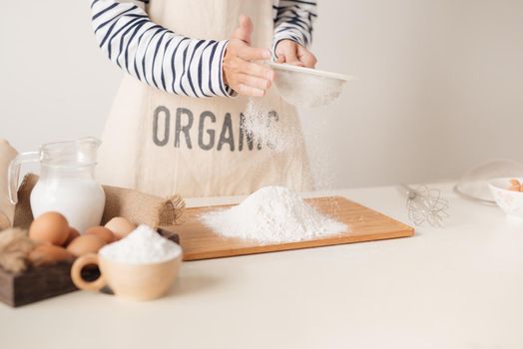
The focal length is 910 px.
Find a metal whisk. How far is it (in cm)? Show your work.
Position in the image: (425, 204)
Opposite edges: (400, 184), (444, 218)
Size in pixels = √((444 − 400)² + (218 − 184)²) = 56 px
Real size ≈ 10.6 cm
Distance from the camera = focal length × real size ÷ size in pixels = 910 × 10.6 ÷ 56 = 172.2 cm
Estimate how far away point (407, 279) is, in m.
1.329
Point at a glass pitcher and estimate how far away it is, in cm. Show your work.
Position in the image: (64, 181)
Opposite edges: (23, 153), (102, 213)
Size in pixels = √((102 − 23)² + (213 − 153)²) = 99 px
Real size ≈ 15.0 cm
Distance from the camera = focal length × real size ÷ size in pixels = 910 × 15.0 ÷ 99 = 137.9 cm
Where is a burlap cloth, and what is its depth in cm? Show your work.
Position in the image: (113, 205)
Opposite edges: (19, 201), (183, 209)
Size in pixels = √((183 − 19)² + (209 − 201)²) = 164 px
Real size ≈ 25.6 cm
Distance from the camera = focal length × real size ÷ size in pixels = 910 × 25.6 ÷ 164 = 142.0 cm
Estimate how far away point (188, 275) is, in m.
1.312
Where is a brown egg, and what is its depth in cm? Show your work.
Position in the image: (48, 254)
Opposite edges: (29, 255), (72, 254)
Size in pixels = √((72 − 29)² + (255 − 254)²) = 43 px
Real size ≈ 5.7 cm
Distance from the camera = focal length × real size ÷ size in pixels = 910 × 5.7 ÷ 43 = 120.6 cm
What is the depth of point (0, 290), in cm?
119.4
